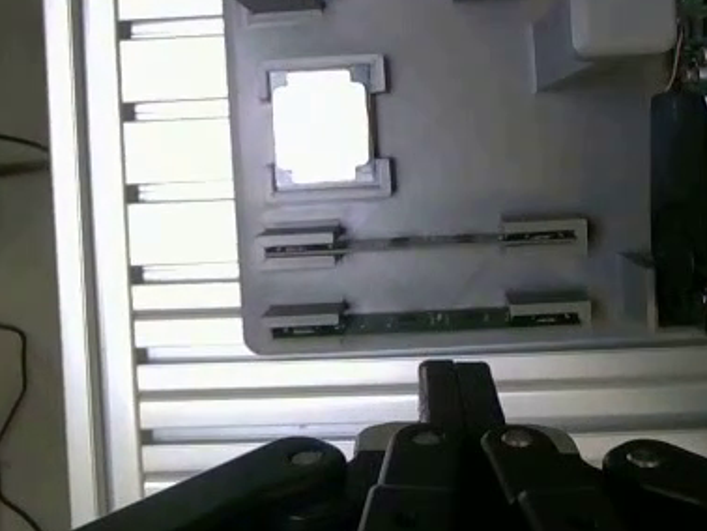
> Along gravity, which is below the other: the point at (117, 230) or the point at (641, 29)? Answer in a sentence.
Of the point at (117, 230) and the point at (641, 29), the point at (117, 230) is lower.
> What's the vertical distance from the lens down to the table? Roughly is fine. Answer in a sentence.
The camera is 14 inches above the table.
